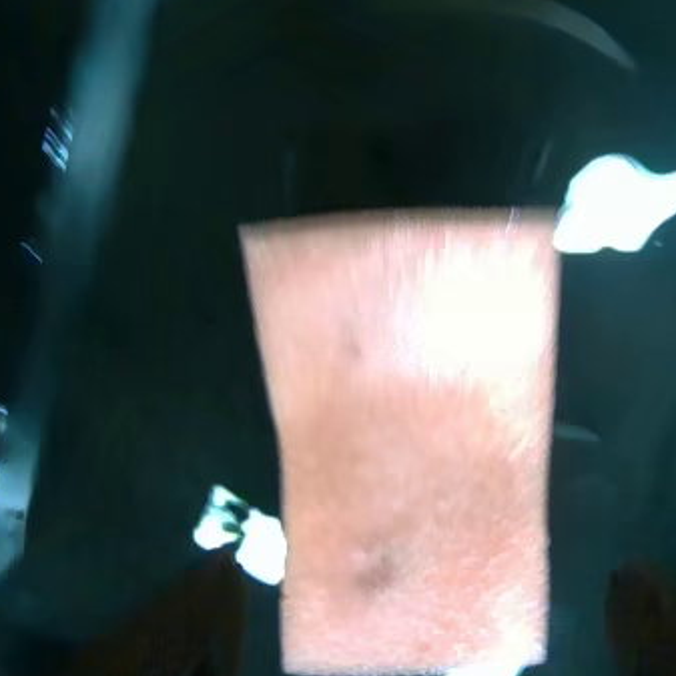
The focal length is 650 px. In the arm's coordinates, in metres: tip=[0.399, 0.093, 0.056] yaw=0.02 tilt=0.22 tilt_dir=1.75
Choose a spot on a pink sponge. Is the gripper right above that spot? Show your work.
Pink sponge: pixel (406, 434)
Going straight down, the gripper lands at: (428, 490)
Offset right in the picture ≈ -0.004 m
Offset up in the picture ≈ 0.011 m
Picture right, in the arm's axes = (cos(yaw), sin(yaw)) = (cos(0.02), sin(0.02)) = (1.000, 0.020)
Picture up, in the arm's axes = (-sin(yaw), cos(yaw)) = (-0.020, 1.000)
Move = offset right * picture right + offset up * picture up = -0.004 * (1.000, 0.020) + 0.011 * (-0.020, 1.000) = (-0.004, 0.011) m
New position = tip + move = (0.399, 0.093) + (-0.004, 0.011) = (0.395, 0.104) m
Length of the move = sqrt((-0.004)^2 + 0.011^2) = 0.012 m
Lined up (within 0.02 m)? 0.012 < 0.02, so yes
